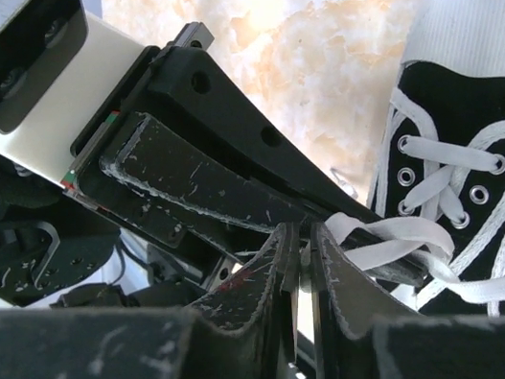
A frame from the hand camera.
[request] Left or right: which way must the jaws travel to line up with the shoe located at <500, 122>?
[reply] right
[request] how far ahead of the gripper tips is the shoe located at <500, 122> along its axis
[reply] 0.046 m
